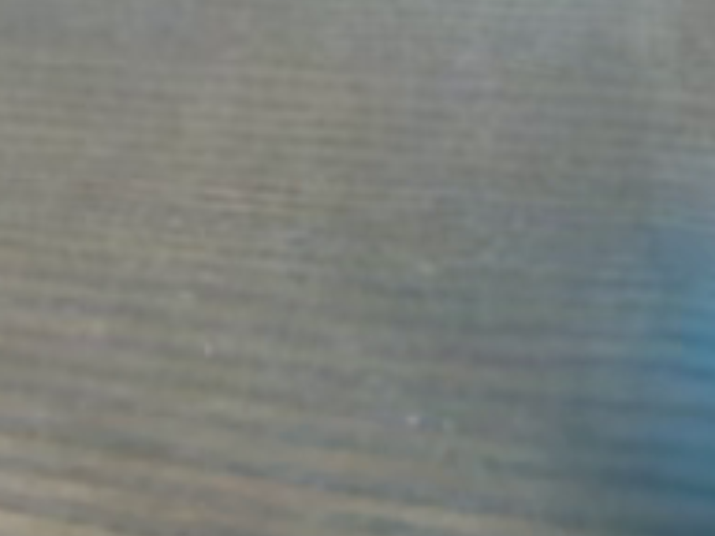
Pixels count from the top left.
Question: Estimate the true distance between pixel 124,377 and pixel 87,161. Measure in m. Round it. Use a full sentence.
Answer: From pixel 124,377 to pixel 87,161 it is 0.05 meters.

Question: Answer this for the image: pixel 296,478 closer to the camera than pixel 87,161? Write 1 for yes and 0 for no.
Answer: 1

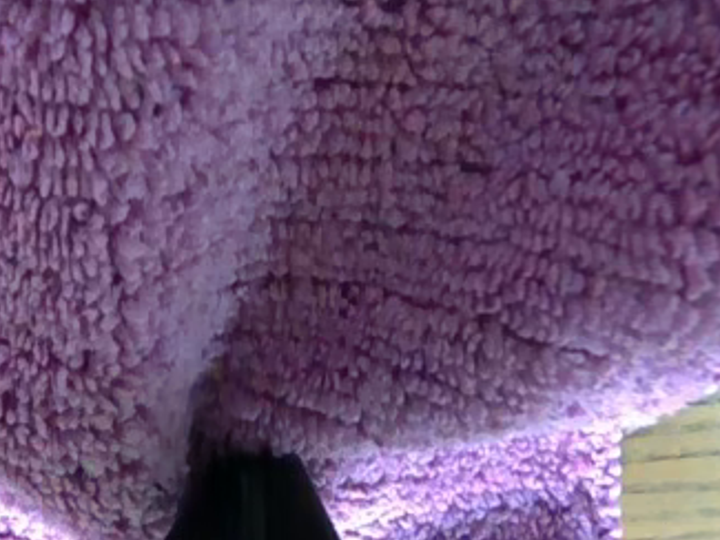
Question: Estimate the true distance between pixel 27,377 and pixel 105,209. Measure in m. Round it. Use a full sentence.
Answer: From pixel 27,377 to pixel 105,209 it is 0.02 meters.

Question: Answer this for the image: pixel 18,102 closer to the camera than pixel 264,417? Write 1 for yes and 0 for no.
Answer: 1

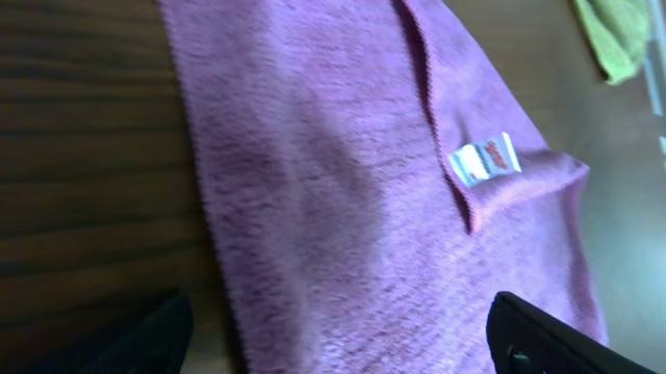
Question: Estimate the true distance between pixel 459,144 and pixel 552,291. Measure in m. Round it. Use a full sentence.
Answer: From pixel 459,144 to pixel 552,291 it is 0.15 meters.

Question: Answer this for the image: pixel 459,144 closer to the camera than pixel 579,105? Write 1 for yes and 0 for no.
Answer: 1

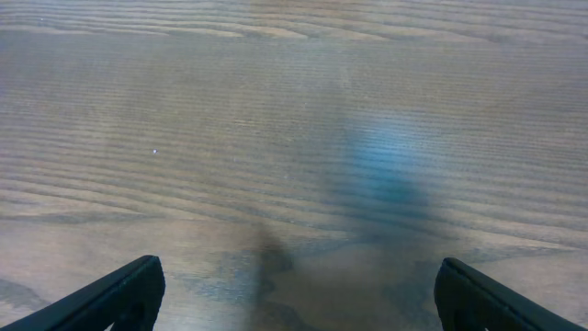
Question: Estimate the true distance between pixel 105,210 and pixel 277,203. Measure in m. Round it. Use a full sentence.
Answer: From pixel 105,210 to pixel 277,203 it is 0.12 meters.

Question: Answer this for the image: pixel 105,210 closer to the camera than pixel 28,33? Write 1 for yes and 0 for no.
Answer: 1

